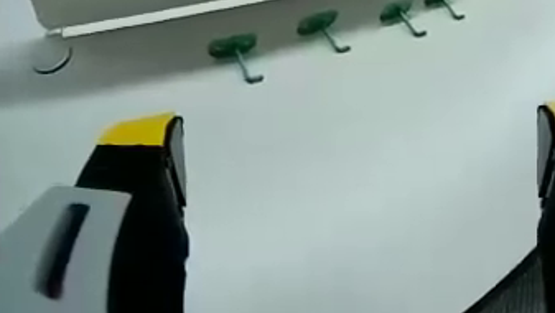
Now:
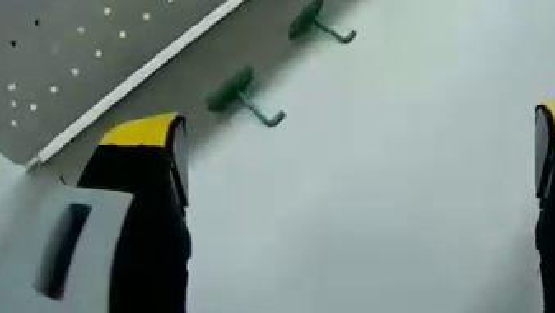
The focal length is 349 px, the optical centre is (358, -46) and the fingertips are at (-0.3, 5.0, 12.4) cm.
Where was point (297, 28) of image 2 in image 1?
[306, 27]
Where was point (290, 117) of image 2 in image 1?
[267, 82]
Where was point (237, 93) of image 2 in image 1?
[236, 51]
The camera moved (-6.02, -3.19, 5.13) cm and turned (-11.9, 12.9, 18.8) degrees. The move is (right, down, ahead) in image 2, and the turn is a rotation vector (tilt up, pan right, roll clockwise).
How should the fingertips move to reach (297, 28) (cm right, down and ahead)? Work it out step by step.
Same point in image 1: (306, 27)
Lens distortion: small
Without the rotation = (306, 27) rotated by (11.9, -12.9, -18.8) degrees = (241, -17)
Disparity in x = 241 - 297 = -56 px
Pixels from centre = 241 - 358 = -117 px
Depth = (focal length * move right - pixels from centre * move ahead) / disparity = (349 * (-6.02) - (-117) * 5.13) / (-56) = (-2100.98 - (-600.21)) / (-56) = -1500.77 / (-56) = 26.8 cm
Right of the camera ~ -4.8 cm
Down from the camera ~ 5.8 cm
Offset = (right, down, depth) - fingertips = (-4.8, 5.8, 26.8) - (-0.3, 5.0, 12.4) = (-4.5, 0.8, 14.4) cm
Is that point where the fingertips would close? no
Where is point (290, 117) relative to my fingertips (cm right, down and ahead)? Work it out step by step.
Same point in image 1: (267, 82)
Lens distortion: large, but it mostly cancels out here
Without the rotation = (267, 82) rotated by (11.9, -12.9, -18.8) degrees = (223, 47)
Disparity in y = 47 - 117 = -70 px
Pixels from centre = 47 - (-46) = 93 px
Depth = (focal length * move down - pixels from centre * move ahead) / disparity = (349 * (-3.19) - 93 * 5.13) / (-70) = (-1113.31 - 477.09) / (-70) = -1590.4 / (-70) = 22.7 cm
Right of the camera ~ -4.8 cm
Down from the camera ~ 11.6 cm
Offset = (right, down, depth) - fingertips = (-4.8, 11.6, 22.7) - (-0.3, 5.0, 12.4) = (-4.5, 6.6, 10.3) cm
Is that point where the fingertips would close? no
